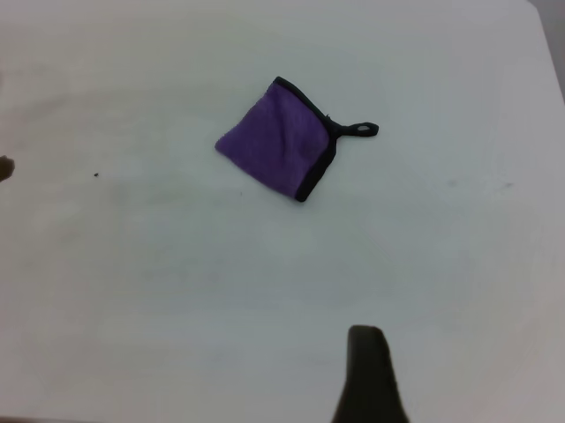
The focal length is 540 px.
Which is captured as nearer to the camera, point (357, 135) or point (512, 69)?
point (357, 135)

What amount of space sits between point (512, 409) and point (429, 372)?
72 millimetres

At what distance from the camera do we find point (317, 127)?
1.952 ft

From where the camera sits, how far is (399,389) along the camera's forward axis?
0.461 metres

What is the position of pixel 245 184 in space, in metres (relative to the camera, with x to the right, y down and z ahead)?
(-0.034, -0.033, 0.566)

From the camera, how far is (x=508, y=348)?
0.480 m

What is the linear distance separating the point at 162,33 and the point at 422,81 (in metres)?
0.327

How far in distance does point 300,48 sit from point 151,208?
0.284 m

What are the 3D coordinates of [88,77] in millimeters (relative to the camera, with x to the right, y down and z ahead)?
(-224, -165, 641)

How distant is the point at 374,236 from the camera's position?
1.759ft

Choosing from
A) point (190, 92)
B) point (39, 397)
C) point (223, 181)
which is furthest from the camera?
point (190, 92)

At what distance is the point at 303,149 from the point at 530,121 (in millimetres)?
264

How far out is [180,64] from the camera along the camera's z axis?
654 millimetres

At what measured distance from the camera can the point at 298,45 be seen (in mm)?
675

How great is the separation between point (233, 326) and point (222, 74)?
31.6 cm

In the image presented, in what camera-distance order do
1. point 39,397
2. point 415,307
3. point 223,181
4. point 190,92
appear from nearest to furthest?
point 39,397
point 415,307
point 223,181
point 190,92

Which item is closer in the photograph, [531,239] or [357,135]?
[531,239]

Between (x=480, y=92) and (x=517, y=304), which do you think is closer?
(x=517, y=304)

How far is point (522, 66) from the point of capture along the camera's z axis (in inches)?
26.03

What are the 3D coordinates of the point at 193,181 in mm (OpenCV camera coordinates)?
(-89, -37, 567)

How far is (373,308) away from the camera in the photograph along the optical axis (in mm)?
497

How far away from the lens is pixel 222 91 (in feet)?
2.079

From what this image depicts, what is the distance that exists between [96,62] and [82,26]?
0.068m
